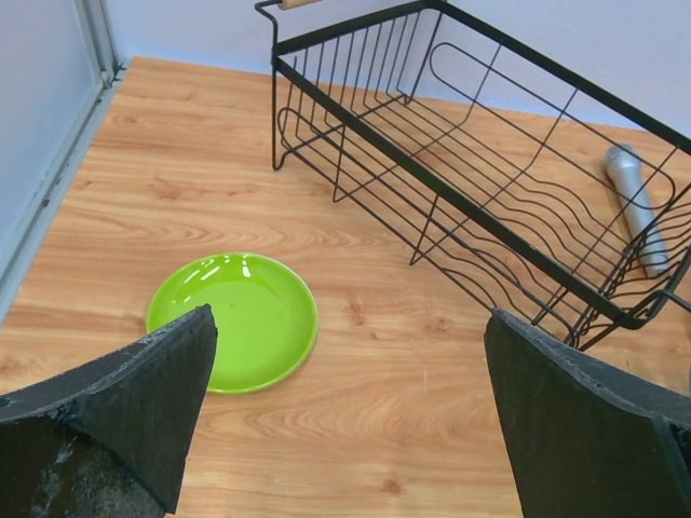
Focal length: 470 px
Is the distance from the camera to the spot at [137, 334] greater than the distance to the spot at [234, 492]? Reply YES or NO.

YES

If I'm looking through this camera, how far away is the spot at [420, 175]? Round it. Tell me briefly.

Estimated at 40 cm.

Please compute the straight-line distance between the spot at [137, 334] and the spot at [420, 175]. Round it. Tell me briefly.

Straight line: 29 cm.

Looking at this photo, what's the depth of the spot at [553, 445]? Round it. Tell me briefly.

10 cm from the camera.

